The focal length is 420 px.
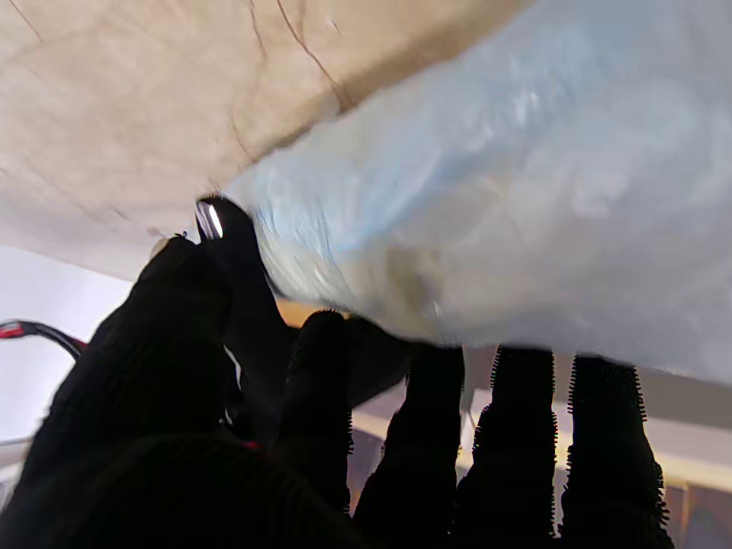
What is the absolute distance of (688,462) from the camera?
35.7 centimetres

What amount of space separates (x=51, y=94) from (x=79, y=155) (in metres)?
0.077

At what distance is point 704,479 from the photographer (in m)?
0.343

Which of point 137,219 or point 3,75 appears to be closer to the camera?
point 3,75

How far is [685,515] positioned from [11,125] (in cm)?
59.6

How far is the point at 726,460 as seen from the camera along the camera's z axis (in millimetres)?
340

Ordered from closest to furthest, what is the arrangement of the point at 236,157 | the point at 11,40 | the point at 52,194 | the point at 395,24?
1. the point at 395,24
2. the point at 11,40
3. the point at 236,157
4. the point at 52,194

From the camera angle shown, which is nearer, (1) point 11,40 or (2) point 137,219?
(1) point 11,40

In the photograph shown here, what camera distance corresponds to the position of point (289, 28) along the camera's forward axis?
14.9cm

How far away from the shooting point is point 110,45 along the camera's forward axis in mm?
181

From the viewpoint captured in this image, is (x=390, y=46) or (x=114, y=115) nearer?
(x=390, y=46)

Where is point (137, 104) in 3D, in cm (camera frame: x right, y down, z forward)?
(-11.3, -8.4, 21.9)

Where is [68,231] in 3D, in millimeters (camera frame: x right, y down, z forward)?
(-358, -51, 535)

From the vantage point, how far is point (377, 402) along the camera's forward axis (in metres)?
0.678

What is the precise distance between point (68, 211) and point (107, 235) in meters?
0.071

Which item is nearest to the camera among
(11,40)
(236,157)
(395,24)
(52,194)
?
(395,24)

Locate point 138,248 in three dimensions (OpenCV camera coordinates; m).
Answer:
(-0.281, -0.032, 0.543)

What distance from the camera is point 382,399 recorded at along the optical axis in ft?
2.210

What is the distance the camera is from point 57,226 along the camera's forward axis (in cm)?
52.8

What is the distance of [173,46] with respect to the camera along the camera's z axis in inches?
6.77

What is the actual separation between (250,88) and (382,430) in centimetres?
55.8

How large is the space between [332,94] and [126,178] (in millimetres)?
220

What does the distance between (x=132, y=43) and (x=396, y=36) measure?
0.363 ft
